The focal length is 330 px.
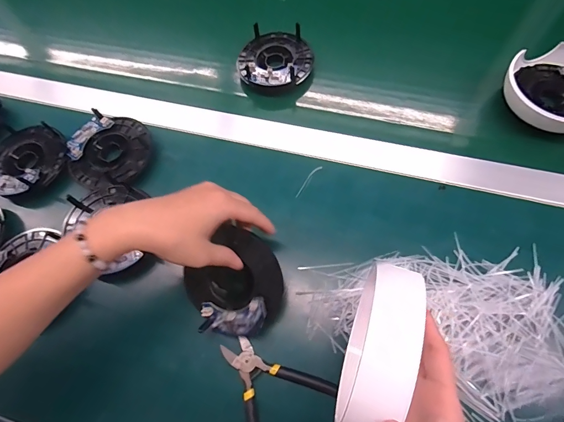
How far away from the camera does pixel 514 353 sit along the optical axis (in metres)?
0.302

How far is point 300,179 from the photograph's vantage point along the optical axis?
0.392 m

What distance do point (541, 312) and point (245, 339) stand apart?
0.281 metres

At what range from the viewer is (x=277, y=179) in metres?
0.394

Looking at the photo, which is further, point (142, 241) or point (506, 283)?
point (506, 283)

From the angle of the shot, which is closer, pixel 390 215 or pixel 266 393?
pixel 266 393

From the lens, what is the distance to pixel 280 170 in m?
0.400

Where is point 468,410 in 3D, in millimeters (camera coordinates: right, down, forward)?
(161, 173, 290)

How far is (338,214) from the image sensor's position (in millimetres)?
373

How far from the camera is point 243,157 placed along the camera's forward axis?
1.362 feet

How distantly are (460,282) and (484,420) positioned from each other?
0.116m

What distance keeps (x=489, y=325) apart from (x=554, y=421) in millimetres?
85

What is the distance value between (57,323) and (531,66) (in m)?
0.628

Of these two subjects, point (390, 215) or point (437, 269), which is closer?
point (437, 269)

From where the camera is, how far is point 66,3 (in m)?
0.834

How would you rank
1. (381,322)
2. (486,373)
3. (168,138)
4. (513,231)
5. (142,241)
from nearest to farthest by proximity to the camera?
(381,322) → (142,241) → (486,373) → (513,231) → (168,138)

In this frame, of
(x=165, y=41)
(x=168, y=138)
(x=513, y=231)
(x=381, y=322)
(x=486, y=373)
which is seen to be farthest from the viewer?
(x=165, y=41)

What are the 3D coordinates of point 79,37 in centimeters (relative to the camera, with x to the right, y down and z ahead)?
(-54.3, -46.7, 89.9)

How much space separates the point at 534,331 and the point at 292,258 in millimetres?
234

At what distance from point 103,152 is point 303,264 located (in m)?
0.285

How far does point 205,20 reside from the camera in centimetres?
103.8

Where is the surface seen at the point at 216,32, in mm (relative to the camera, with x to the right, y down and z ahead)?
(-209, -569, 1068)

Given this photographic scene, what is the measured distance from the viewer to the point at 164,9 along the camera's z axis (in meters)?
0.966
